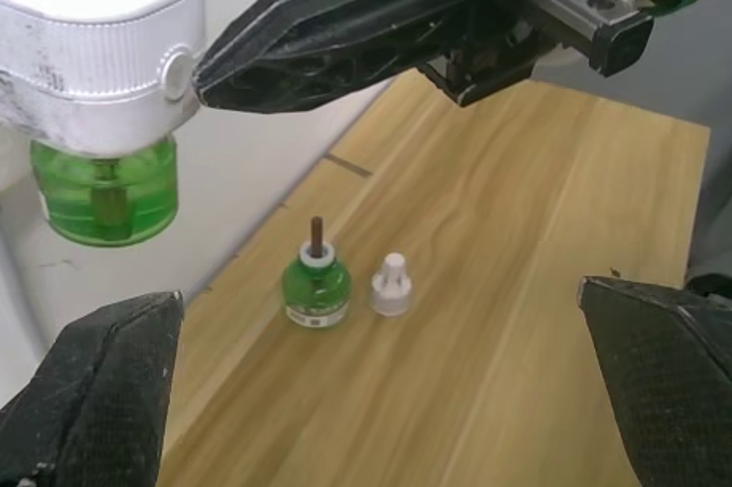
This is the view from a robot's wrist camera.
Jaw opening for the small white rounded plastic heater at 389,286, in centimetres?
About 2.5 cm.
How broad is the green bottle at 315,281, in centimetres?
About 3.9 cm.
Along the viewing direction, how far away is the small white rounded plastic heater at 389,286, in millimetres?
About 393 mm.
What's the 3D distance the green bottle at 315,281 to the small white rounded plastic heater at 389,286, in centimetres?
About 4.9 cm.
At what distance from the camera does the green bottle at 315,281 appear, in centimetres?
About 37.6 cm.
